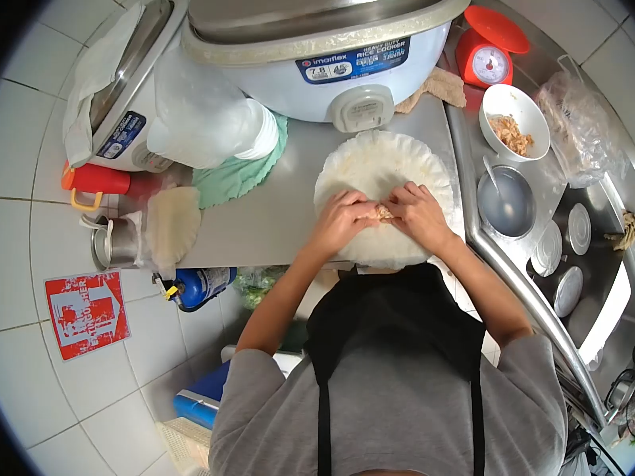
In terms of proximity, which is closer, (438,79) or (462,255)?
(462,255)

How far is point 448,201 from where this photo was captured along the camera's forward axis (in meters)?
0.398

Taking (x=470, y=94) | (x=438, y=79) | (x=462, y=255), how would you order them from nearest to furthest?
(x=462, y=255)
(x=438, y=79)
(x=470, y=94)

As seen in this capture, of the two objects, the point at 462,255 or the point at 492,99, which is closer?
the point at 462,255

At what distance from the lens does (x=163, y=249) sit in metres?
0.503

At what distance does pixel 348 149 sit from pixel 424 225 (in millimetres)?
206

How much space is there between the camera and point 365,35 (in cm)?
17.0

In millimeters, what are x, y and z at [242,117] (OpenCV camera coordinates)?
(-131, -205, 364)

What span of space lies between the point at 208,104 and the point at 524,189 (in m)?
0.623

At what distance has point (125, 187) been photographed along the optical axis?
0.603m

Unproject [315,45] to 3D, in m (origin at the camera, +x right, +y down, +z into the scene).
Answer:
(-0.005, -0.186, 0.181)

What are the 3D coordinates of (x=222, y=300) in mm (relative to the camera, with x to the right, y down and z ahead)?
(-508, 327, 1191)

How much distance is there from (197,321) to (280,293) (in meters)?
0.838

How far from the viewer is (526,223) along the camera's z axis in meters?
0.374

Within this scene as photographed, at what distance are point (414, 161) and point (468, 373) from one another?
14.33 inches

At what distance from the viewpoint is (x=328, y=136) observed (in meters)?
0.487

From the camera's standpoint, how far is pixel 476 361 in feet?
0.703

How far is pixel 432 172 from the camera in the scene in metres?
0.404

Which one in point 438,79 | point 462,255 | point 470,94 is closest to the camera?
point 462,255

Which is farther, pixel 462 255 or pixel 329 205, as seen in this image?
pixel 329 205

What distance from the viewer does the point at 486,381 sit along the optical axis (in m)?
0.200

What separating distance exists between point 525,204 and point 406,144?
0.971 feet

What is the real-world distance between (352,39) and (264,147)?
278 millimetres
